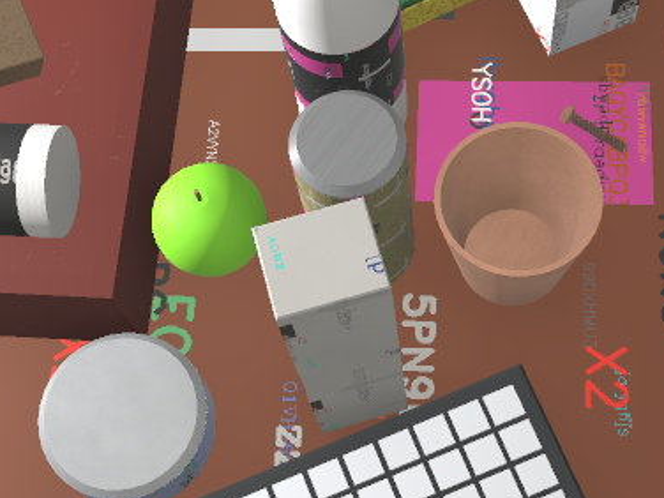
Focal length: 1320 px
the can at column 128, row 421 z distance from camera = 65.0 cm.
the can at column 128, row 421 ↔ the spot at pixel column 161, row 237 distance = 9.6 cm.
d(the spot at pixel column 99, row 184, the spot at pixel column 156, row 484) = 18.2 cm.
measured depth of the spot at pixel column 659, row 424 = 66.1 cm.
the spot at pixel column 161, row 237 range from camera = 67.7 cm.
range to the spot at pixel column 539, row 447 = 64.6 cm.
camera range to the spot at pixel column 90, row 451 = 64.6 cm.
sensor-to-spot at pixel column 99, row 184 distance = 73.4 cm.
